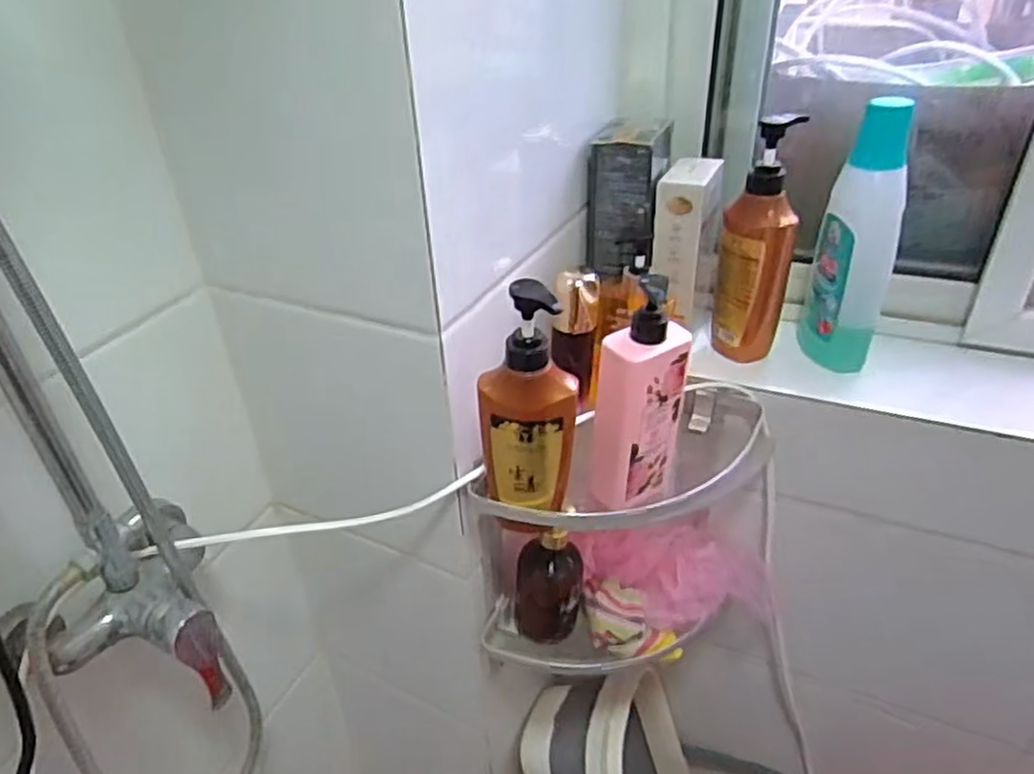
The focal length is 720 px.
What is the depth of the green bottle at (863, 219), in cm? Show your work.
Edge pixels: (889, 97), (828, 371)
Actual span ≈ 28.6 cm
Span in pixels = √((889 − 828)² + (371 − 97)²) = 281 px
Distance from the camera = focal length × actual span ÷ span in pixels = 720 × 28.6 ÷ 281 = 73.3 cm
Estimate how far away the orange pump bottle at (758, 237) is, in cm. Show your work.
Edge pixels: (780, 115), (738, 363)
Actual span ≈ 25.9 cm
Span in pixels = √((780 − 738)² + (363 − 115)²) = 252 px
Distance from the camera = focal length × actual span ÷ span in pixels = 720 × 25.9 ÷ 252 = 74.0 cm
